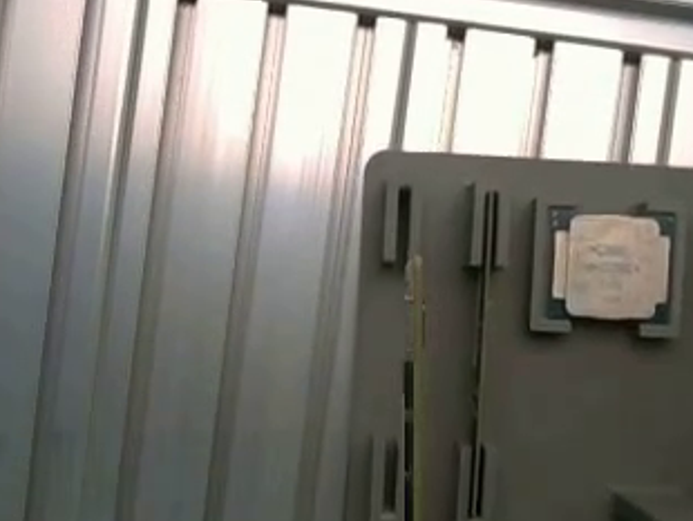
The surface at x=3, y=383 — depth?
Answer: 38.9 centimetres
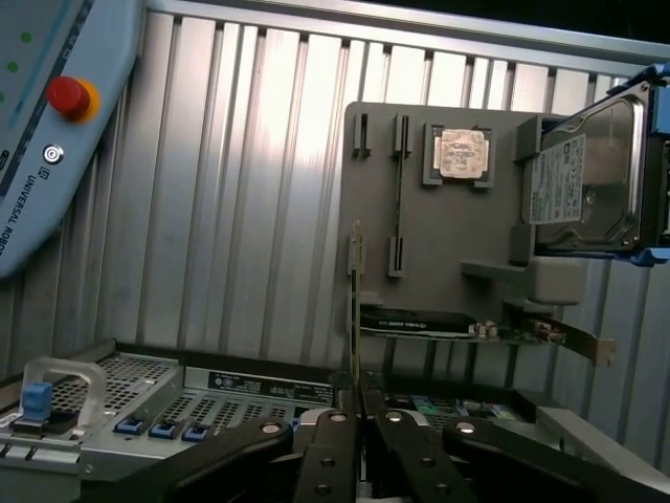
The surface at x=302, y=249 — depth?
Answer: 38.9 centimetres
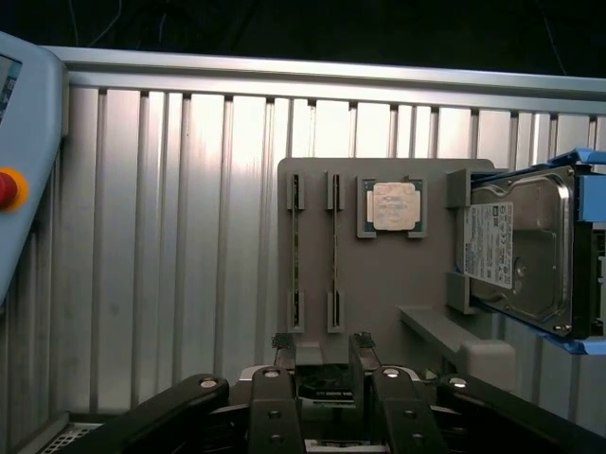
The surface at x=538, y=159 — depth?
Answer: 36.4 centimetres
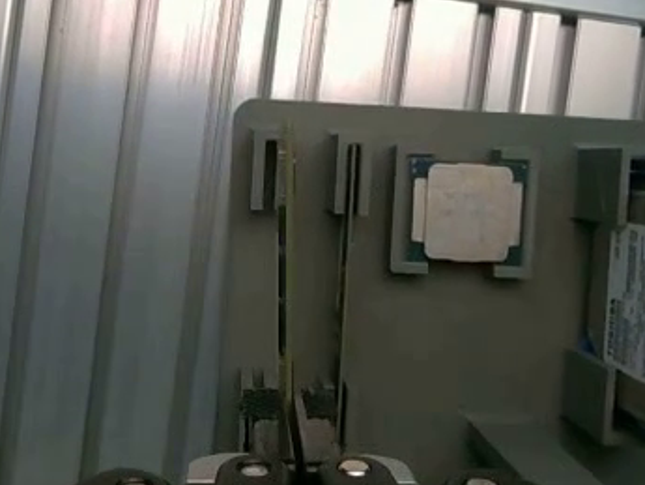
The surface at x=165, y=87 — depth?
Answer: 33.6 centimetres
